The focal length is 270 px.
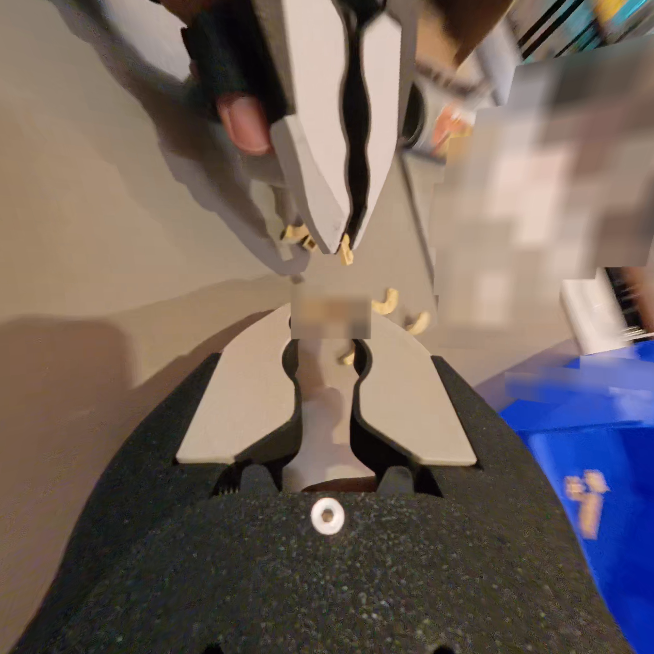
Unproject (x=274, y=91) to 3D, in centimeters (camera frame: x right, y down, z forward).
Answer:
(-1.8, -8.0, 9.3)

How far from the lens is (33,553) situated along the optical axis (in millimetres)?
94

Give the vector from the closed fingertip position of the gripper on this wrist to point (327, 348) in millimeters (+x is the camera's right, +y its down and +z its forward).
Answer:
(1, 23, 30)

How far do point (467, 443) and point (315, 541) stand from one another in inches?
1.67

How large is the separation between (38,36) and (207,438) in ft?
0.705

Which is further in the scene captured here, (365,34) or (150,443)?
(365,34)

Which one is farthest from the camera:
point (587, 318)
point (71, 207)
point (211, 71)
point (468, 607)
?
point (587, 318)

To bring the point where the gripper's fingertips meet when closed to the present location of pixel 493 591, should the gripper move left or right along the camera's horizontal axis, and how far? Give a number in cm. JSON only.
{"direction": "right", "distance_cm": 2.5}

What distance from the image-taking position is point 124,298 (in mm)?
126

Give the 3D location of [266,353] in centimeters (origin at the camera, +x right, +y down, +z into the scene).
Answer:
(-2.1, 0.9, 9.4)

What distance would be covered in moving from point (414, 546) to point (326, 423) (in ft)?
0.386

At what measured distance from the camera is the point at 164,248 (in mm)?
140

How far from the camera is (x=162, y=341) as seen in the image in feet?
0.426

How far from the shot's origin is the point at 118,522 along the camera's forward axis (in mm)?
52

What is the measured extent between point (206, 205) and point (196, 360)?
8.9 centimetres

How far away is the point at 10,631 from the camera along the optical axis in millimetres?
88

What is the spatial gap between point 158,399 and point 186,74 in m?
0.195

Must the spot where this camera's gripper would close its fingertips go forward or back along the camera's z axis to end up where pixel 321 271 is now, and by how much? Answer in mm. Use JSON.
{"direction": "forward", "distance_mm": 42}

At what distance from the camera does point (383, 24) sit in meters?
0.111

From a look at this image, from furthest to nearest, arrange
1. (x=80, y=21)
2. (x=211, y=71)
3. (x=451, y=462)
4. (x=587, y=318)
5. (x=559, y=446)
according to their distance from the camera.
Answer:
(x=587, y=318)
(x=559, y=446)
(x=80, y=21)
(x=211, y=71)
(x=451, y=462)

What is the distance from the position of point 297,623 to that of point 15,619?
0.399 ft

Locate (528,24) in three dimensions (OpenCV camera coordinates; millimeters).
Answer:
(2721, -4099, 3712)

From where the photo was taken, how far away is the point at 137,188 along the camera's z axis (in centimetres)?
14.0

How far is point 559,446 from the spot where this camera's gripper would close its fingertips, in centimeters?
30.3

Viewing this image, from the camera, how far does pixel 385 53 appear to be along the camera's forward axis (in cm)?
11.5

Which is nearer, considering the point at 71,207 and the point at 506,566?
the point at 506,566

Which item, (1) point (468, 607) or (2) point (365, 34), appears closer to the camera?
(1) point (468, 607)
